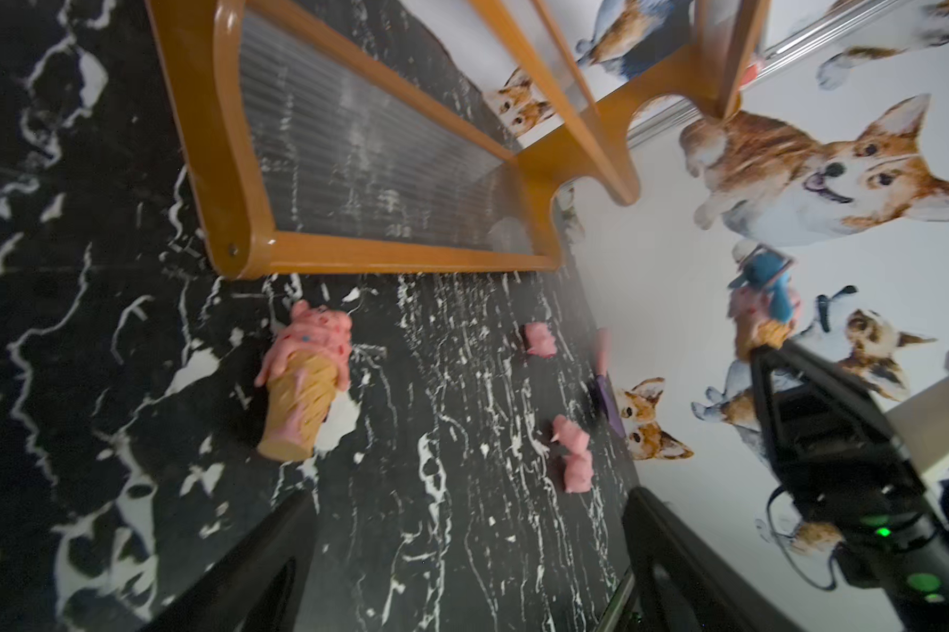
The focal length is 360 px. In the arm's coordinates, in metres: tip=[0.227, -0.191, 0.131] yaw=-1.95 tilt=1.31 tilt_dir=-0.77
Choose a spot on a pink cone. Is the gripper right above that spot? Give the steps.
Pink cone: pixel (304, 379)
Going straight down, the gripper lands at: (242, 536)
Gap right in the image ~ -0.011 m, ignoring height (the point only appears right of the landing spot because of the viewpoint)
Gap up in the image ~ 0.054 m
Image right, in the arm's axes = (cos(yaw), sin(yaw)) = (cos(-1.95), sin(-1.95)) = (-0.370, -0.929)
Image up, in the arm's axes = (-sin(yaw), cos(yaw)) = (0.929, -0.370)
Move = gap right * image right + gap up * image up = -0.011 * (-0.370, -0.929) + 0.054 * (0.929, -0.370) = (0.054, -0.010) m
Goal = tip + move = (0.227, -0.191) + (0.054, -0.010) = (0.281, -0.201) m
Distance to move = sqrt(0.054**2 + (-0.010)**2) = 0.055 m
Lined up (within 0.02 m)? 0.055 >= 0.02, so no
